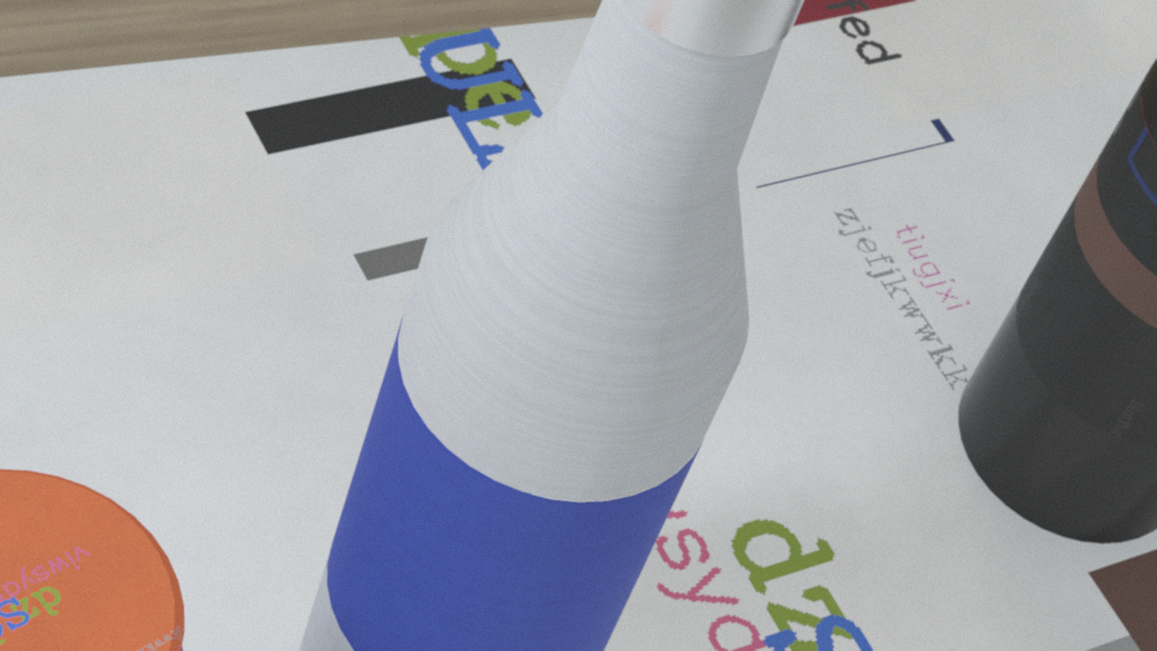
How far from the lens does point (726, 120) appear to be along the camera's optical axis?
16.96 inches

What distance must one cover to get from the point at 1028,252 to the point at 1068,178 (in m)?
0.033

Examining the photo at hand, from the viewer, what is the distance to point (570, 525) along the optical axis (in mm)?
488

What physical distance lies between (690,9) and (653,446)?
0.310 feet

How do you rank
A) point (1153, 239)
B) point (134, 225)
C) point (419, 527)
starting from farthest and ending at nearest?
point (134, 225), point (1153, 239), point (419, 527)

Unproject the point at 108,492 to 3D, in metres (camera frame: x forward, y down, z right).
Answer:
(0.598, 0.037, -0.104)

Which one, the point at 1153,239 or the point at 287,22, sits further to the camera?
the point at 287,22

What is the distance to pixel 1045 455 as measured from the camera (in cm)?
64.2

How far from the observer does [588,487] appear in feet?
1.573

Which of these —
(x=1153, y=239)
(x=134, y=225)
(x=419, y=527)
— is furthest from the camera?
(x=134, y=225)

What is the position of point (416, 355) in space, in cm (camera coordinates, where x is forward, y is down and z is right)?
(48.2, 0.5, -2.9)

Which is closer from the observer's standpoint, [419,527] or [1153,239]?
[419,527]

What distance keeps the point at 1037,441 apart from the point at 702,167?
8.98 inches

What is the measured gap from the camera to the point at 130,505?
597mm

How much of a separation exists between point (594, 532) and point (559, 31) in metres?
0.260

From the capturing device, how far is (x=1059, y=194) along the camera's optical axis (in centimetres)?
73.3

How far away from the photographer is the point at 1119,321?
605 mm

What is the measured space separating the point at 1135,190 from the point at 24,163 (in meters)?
0.262

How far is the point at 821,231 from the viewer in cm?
70.2

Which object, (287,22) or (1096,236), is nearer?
(1096,236)

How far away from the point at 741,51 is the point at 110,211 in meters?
0.269

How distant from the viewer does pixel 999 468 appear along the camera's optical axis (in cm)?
65.5

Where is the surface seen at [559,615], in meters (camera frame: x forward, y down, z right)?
(0.513, 0.055, -0.004)
